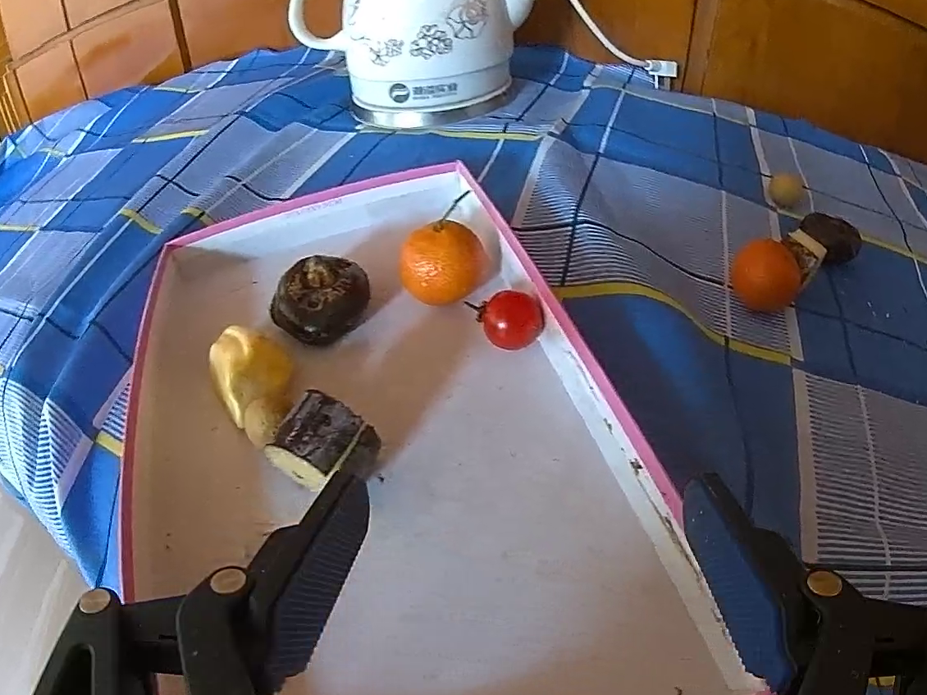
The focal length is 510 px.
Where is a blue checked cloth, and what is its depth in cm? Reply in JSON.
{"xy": [890, 422], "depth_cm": 20.8}
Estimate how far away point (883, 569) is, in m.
0.153
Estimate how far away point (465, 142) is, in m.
0.363
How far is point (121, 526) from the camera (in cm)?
12.9
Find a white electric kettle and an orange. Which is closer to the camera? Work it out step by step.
White electric kettle: pixel (430, 16), depth ≈ 32.3 cm
Orange: pixel (444, 260), depth ≈ 22.4 cm
Compare the depths: 22.4 < 32.3
Answer: orange
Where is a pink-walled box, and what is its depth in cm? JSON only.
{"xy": [526, 645], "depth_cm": 14.3}
